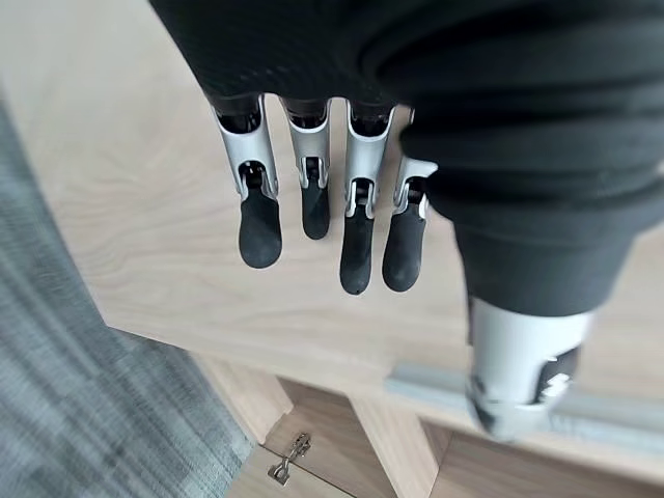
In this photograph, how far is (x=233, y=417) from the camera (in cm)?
73.1

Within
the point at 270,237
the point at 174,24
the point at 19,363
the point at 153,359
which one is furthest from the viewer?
the point at 153,359

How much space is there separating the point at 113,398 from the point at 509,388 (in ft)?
2.419

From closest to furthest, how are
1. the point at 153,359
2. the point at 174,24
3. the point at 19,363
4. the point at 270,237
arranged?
the point at 174,24, the point at 270,237, the point at 19,363, the point at 153,359

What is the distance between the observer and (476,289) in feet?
0.214

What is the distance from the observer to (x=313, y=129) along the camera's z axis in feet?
0.463

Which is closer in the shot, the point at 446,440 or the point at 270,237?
the point at 270,237

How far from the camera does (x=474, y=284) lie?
65mm

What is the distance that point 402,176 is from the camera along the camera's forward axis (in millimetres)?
138

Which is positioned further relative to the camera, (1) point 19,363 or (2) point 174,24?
(1) point 19,363

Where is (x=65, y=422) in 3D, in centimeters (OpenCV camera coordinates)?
(-46.1, 26.3, 55.2)

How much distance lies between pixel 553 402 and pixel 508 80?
0.072 meters

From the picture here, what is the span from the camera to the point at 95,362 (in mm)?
594

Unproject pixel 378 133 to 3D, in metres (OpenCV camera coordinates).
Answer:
(0.015, -0.052, 0.126)

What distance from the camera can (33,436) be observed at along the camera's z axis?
0.518 metres

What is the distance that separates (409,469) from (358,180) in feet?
1.590

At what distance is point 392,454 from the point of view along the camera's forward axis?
45.3cm

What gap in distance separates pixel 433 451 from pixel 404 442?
0.100m

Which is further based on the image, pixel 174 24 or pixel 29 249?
pixel 29 249

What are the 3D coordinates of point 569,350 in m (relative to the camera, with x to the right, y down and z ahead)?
(0.046, 0.017, 0.066)

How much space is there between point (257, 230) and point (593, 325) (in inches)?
6.49

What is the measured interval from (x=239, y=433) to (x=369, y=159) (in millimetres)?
781

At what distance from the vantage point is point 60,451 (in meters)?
0.543
